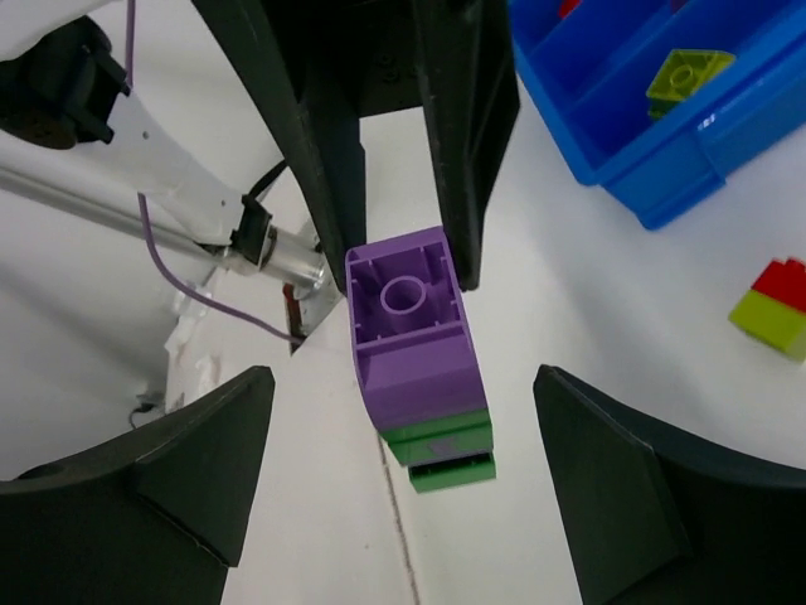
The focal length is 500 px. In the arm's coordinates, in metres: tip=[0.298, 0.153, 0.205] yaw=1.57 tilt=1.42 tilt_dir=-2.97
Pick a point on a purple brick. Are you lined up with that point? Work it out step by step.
Purple brick: at (412, 345)
Where the gripper would land if lowered vertically: (403, 380)
Gap right in the image ≈ 0.014 m
Gap up in the image ≈ 0.004 m
Image right, in the arm's axes = (cos(yaw), sin(yaw)) = (cos(1.57), sin(1.57)) = (0.001, 1.000)
Image up, in the arm's axes = (-sin(yaw), cos(yaw)) = (-1.000, 0.001)
Move = gap right × image right + gap up × image up = 0.014 × (0.001, 1.000) + 0.004 × (-1.000, 0.001) = (-0.004, 0.014) m
New position = tip + move = (0.298, 0.153) + (-0.004, 0.014) = (0.294, 0.167) m
Length of the move = √((-0.004)² + 0.014²) = 0.015 m
Lined up (within 0.02 m)? 0.015 < 0.02, so yes
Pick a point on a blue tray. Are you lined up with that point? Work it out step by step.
Blue tray: at (588, 66)
Where the gripper would land if lowered vertically: (403, 380)
Gap right in the image ≈ 0.008 m
Gap up in the image ≈ 0.323 m
Image right, in the arm's axes = (cos(yaw), sin(yaw)) = (cos(1.57), sin(1.57)) = (0.001, 1.000)
Image up, in the arm's axes = (-sin(yaw), cos(yaw)) = (-1.000, 0.001)
Move = gap right × image right + gap up × image up = 0.008 × (0.001, 1.000) + 0.323 × (-1.000, 0.001) = (-0.323, 0.008) m
New position = tip + move = (0.298, 0.153) + (-0.323, 0.008) = (-0.025, 0.161) m
Length of the move = √((-0.323)² + 0.008²) = 0.323 m
Lined up (within 0.02 m)? 0.323 ≥ 0.02, so no
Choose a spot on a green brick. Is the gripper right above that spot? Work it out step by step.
Green brick: at (474, 469)
Where the gripper would land if lowered vertically: (403, 380)
Gap right in the image ≈ -0.002 m
Gap up in the image ≈ -0.022 m
Image right, in the arm's axes = (cos(yaw), sin(yaw)) = (cos(1.57), sin(1.57)) = (0.001, 1.000)
Image up, in the arm's axes = (-sin(yaw), cos(yaw)) = (-1.000, 0.001)
Move = gap right × image right + gap up × image up = -0.002 × (0.001, 1.000) + (-0.022) × (-1.000, 0.001) = (0.022, -0.002) m
New position = tip + move = (0.298, 0.153) + (0.022, -0.002) = (0.320, 0.151) m
Length of the move = √(0.022² + (-0.002)²) = 0.022 m
Lined up (within 0.02 m)? 0.022 ≥ 0.02, so no
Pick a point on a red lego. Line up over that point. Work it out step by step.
Red lego: at (782, 282)
Where the gripper would land if lowered vertically: (403, 380)
Gap right in the image ≈ 0.075 m
Gap up in the image ≈ 0.076 m
Image right, in the arm's axes = (cos(yaw), sin(yaw)) = (cos(1.57), sin(1.57)) = (0.001, 1.000)
Image up, in the arm's axes = (-sin(yaw), cos(yaw)) = (-1.000, 0.001)
Move = gap right × image right + gap up × image up = 0.075 × (0.001, 1.000) + 0.076 × (-1.000, 0.001) = (-0.076, 0.075) m
New position = tip + move = (0.298, 0.153) + (-0.076, 0.075) = (0.222, 0.228) m
Length of the move = √((-0.076)² + 0.075²) = 0.107 m
Lined up to begin with (within 0.02 m)? 0.107 ≥ 0.02, so no
